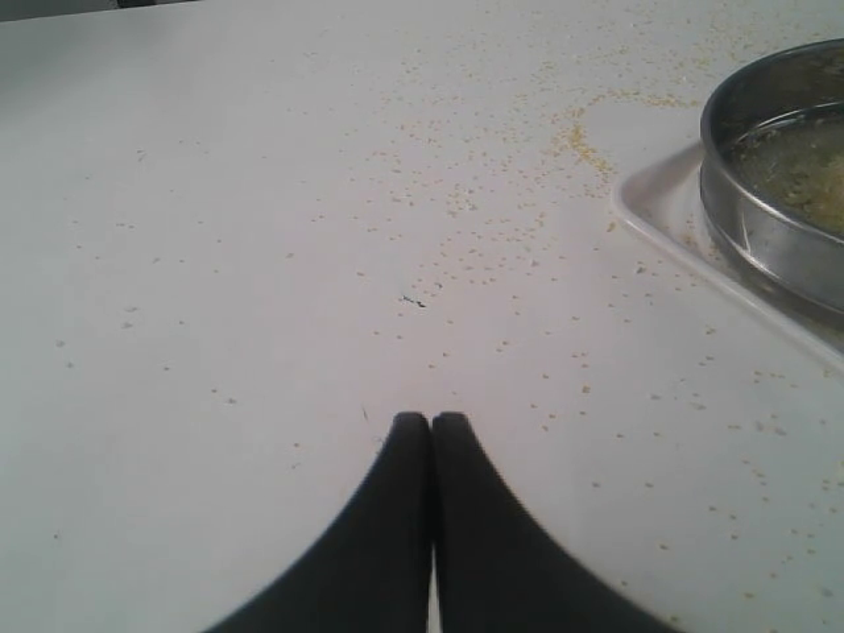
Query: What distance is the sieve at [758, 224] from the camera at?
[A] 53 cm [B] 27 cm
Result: B
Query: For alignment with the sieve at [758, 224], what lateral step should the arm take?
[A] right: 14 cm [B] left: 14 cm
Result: A
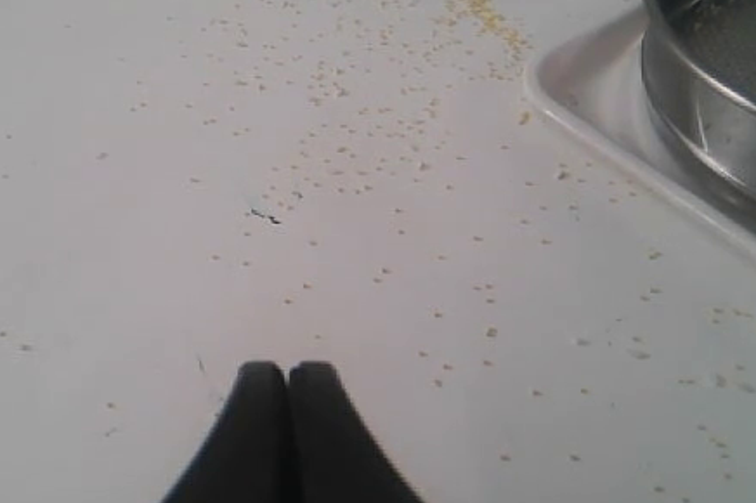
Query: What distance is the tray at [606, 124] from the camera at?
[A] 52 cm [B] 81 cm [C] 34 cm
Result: C
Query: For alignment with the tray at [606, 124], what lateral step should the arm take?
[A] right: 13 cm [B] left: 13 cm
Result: A
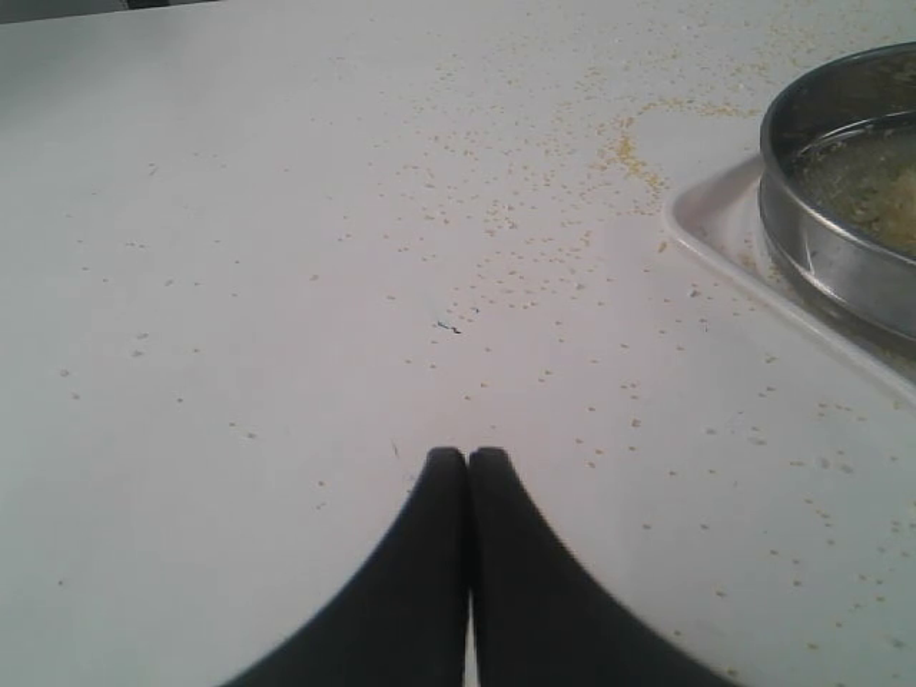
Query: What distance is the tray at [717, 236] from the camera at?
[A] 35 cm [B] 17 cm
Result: A
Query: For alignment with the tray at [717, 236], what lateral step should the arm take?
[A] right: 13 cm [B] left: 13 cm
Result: A
